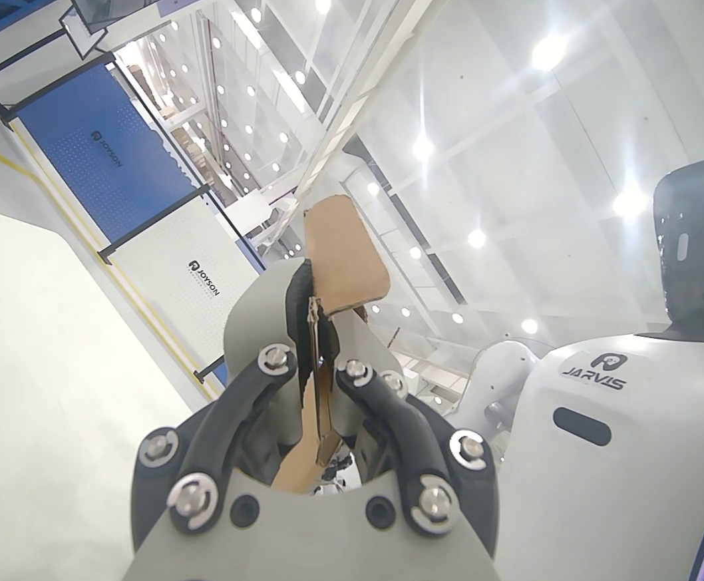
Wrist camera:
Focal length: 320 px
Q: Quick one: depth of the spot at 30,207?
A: 1.905 m.
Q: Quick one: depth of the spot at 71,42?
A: 2.099 m.
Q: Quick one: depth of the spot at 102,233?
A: 2.661 m.
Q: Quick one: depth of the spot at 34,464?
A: 0.231 m.
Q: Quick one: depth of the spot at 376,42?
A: 3.567 m.
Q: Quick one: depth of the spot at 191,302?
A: 2.887 m.
